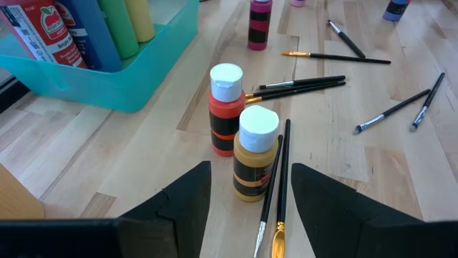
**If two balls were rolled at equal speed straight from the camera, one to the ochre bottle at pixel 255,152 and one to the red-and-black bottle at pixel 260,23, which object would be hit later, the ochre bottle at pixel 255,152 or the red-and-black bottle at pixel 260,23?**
the red-and-black bottle

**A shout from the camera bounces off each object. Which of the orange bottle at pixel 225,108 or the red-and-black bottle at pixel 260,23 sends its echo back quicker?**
the orange bottle

